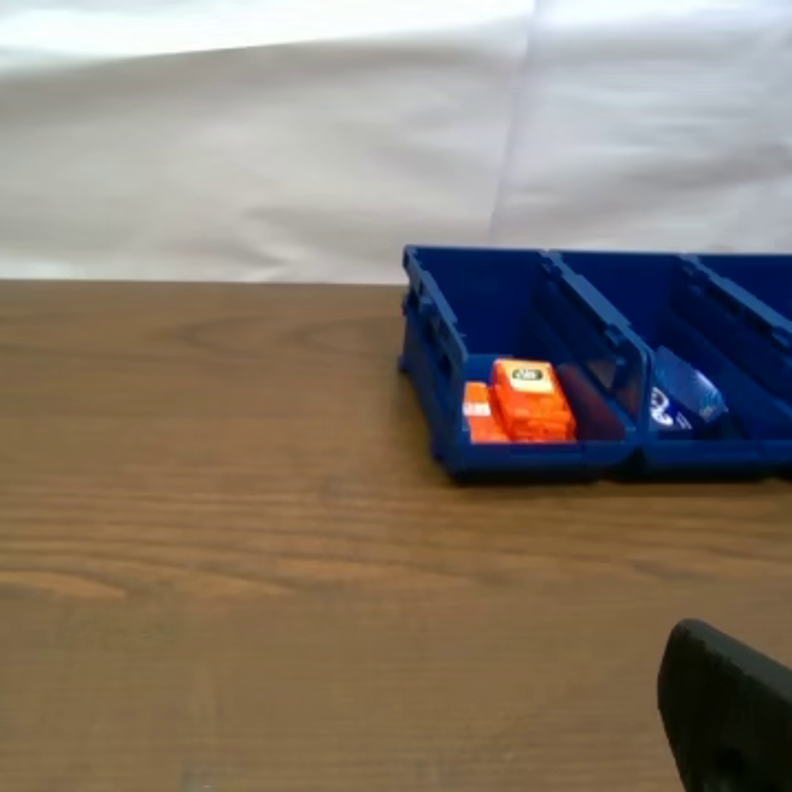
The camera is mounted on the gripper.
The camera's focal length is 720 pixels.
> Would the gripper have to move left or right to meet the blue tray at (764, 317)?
right
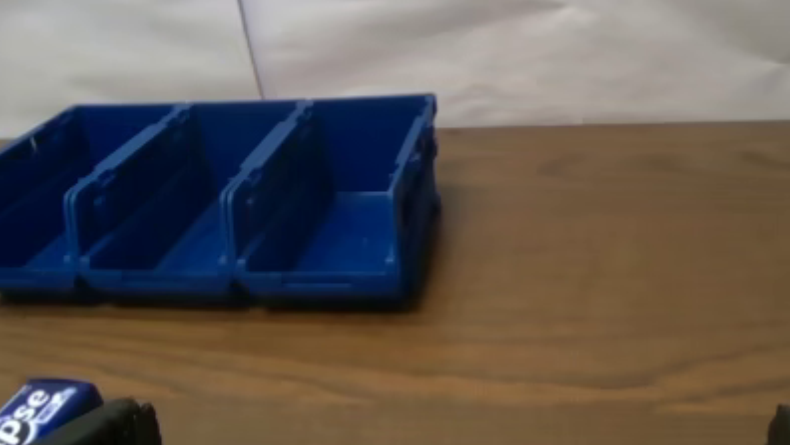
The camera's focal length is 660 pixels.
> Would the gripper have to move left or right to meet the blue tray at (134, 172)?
left
